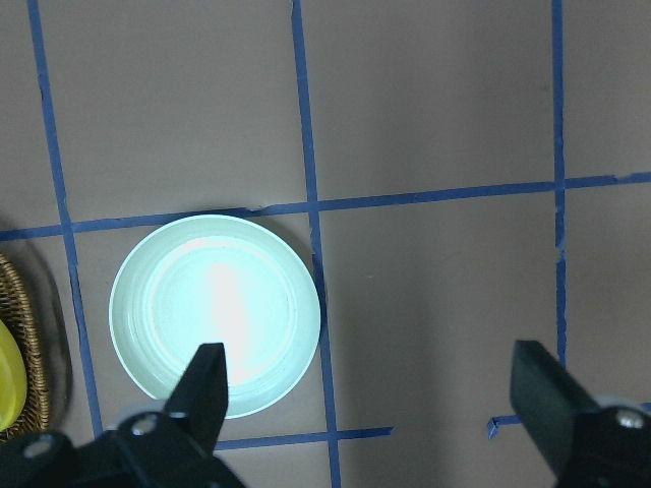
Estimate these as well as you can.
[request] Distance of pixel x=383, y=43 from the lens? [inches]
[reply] I'd estimate 17.3in.
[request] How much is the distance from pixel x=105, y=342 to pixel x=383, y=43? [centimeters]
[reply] I get 39.6cm.
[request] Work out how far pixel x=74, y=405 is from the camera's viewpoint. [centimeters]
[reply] It's about 48.2cm away.
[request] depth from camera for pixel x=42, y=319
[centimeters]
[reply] Estimated at 46.9cm.
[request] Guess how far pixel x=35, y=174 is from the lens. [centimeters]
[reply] Roughly 45.1cm from the viewpoint.
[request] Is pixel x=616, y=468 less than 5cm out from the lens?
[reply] No.
